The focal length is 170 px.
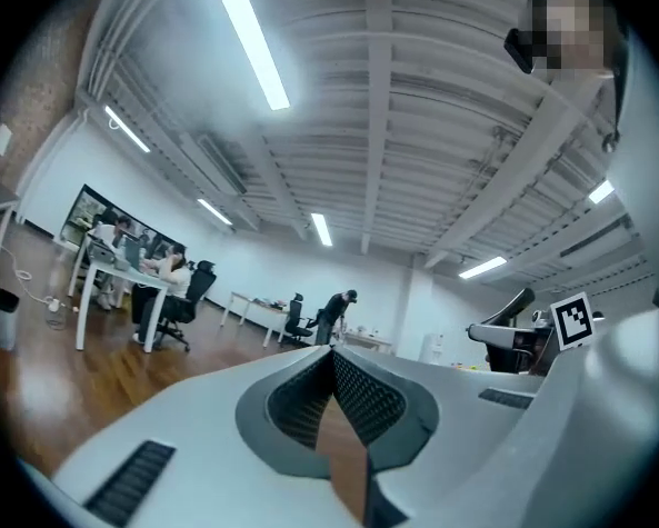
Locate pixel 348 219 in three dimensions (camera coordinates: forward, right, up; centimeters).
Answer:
(347.1, 39.7, 94.1)

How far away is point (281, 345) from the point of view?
129.31 inches

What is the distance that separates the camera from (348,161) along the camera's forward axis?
205.1 centimetres

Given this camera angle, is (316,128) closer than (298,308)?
Yes

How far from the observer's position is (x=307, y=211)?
365.3 cm

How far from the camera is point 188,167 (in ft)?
9.569

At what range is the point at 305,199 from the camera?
10.510 feet

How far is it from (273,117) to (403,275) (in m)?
4.053

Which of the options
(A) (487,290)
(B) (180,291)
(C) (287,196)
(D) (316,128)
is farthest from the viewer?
(A) (487,290)

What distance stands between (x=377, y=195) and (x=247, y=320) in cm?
429.0

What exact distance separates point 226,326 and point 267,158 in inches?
127.20

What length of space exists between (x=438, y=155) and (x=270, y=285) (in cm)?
440.7

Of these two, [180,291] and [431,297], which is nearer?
[180,291]

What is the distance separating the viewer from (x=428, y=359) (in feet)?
9.849

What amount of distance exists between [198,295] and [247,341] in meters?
1.485

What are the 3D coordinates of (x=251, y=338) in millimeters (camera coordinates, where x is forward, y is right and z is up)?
(3012, -1526, -1466)

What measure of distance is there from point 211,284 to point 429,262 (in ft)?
13.179

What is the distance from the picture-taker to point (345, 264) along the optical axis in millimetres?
4268

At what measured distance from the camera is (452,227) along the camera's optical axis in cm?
246.9

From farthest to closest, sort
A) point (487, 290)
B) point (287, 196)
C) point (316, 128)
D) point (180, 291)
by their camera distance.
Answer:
point (487, 290), point (287, 196), point (316, 128), point (180, 291)

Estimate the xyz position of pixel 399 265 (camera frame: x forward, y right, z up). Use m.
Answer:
(4.068, 1.769, -0.034)

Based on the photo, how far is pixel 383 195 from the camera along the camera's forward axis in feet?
8.066

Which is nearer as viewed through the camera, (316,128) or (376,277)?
(316,128)
